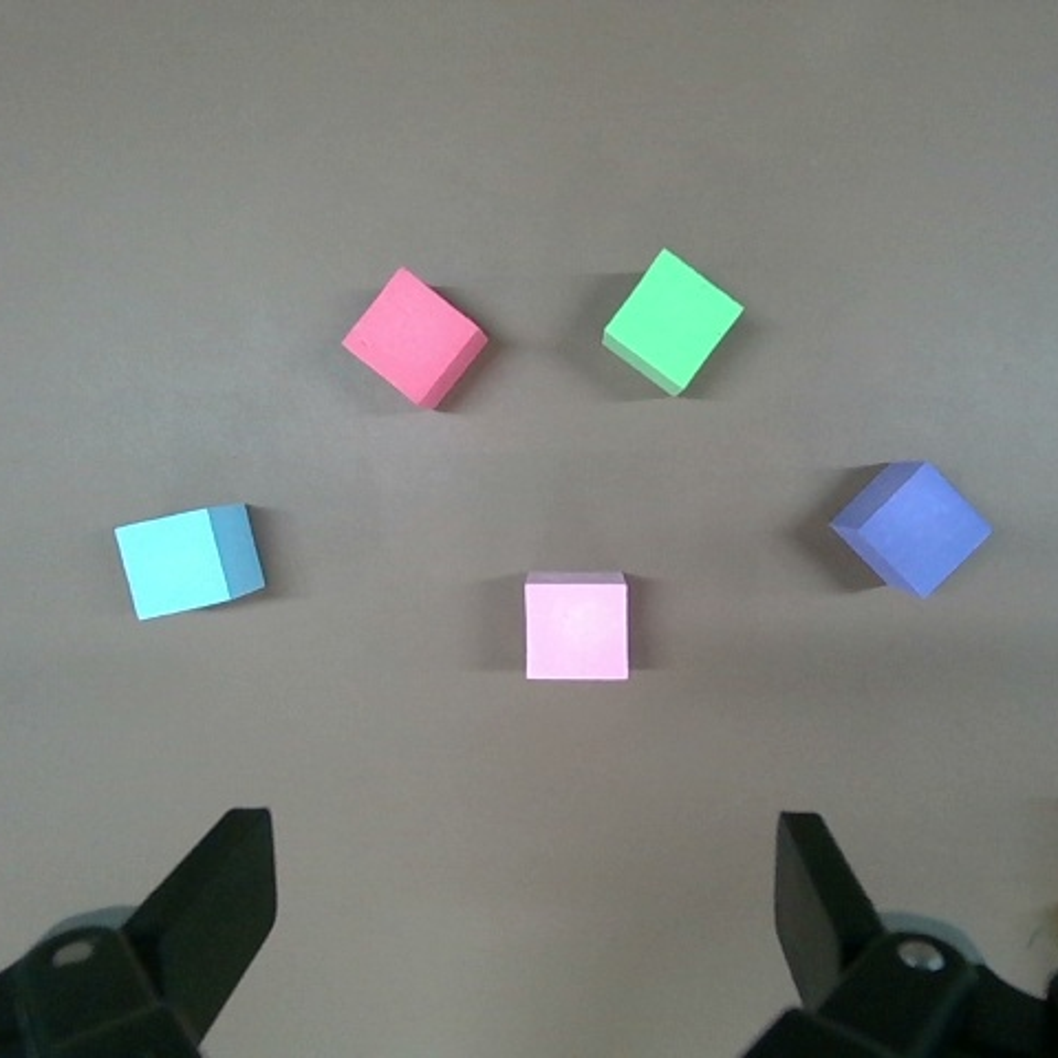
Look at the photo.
Operator: What depth does the camera see the pink block near (411, 336) at?
a: 14.0 centimeters b: 21.5 centimeters c: 33.2 centimeters d: 51.1 centimeters
Robot: d
Operator: Before the grasp: does the green block near (675, 318) fit within a 11 centimeters grip aperture?
a: Yes b: No
Robot: a
